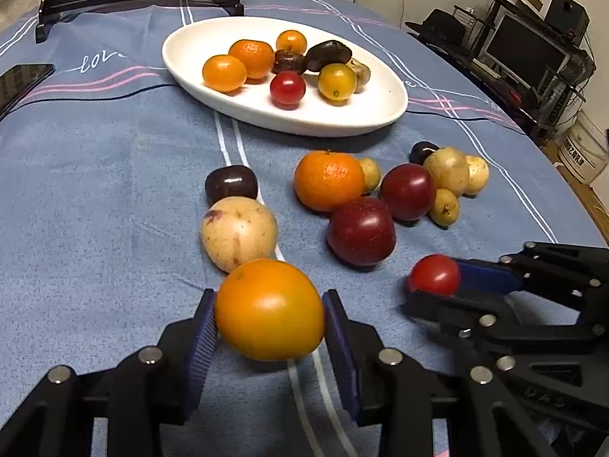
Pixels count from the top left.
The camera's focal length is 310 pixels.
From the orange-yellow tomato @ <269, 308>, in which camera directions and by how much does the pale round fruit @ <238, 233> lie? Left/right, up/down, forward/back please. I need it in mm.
left by 14, up by 22, forward by 51
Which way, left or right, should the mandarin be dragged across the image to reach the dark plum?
left
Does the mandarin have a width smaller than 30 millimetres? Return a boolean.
False
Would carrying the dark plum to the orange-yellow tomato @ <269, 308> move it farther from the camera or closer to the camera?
closer
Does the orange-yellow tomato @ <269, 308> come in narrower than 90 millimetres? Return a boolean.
True
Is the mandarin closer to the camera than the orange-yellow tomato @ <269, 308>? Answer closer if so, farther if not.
farther
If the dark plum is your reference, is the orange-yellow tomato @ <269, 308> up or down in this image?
down
